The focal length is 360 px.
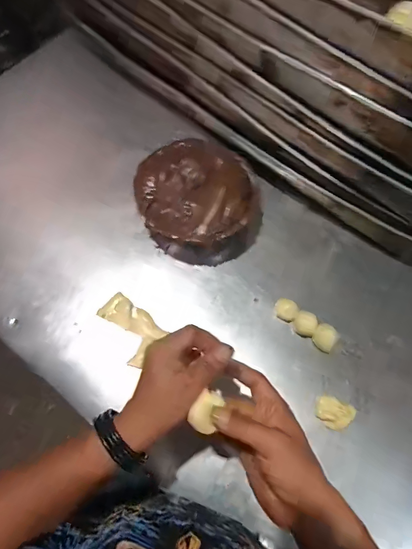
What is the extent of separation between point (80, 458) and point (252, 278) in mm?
337

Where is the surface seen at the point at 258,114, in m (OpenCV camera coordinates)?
(0.079, -0.238, 0.539)

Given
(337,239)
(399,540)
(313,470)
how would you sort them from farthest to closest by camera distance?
(337,239), (399,540), (313,470)

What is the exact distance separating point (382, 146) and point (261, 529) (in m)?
0.475

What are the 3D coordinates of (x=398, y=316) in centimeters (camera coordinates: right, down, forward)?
(27.1, 6.0, 51.3)

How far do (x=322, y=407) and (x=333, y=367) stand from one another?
0.056 meters

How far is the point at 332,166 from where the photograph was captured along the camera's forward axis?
0.526m

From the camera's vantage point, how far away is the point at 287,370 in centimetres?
50.8

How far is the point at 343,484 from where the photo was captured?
44.9 cm

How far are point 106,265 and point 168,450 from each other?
268mm

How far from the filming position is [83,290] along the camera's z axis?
0.528m

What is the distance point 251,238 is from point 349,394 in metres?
0.261

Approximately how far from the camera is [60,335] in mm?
510

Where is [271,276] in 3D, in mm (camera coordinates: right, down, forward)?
(102, 4, 564)

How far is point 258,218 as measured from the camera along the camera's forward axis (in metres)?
0.566

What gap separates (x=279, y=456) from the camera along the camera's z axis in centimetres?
29.6

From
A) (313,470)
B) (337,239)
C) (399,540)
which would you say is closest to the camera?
(313,470)

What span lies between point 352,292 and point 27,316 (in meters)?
0.477

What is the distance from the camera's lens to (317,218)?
22.44 inches

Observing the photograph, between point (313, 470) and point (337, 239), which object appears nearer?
point (313, 470)

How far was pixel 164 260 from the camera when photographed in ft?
1.823

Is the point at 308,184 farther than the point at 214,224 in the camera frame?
Yes
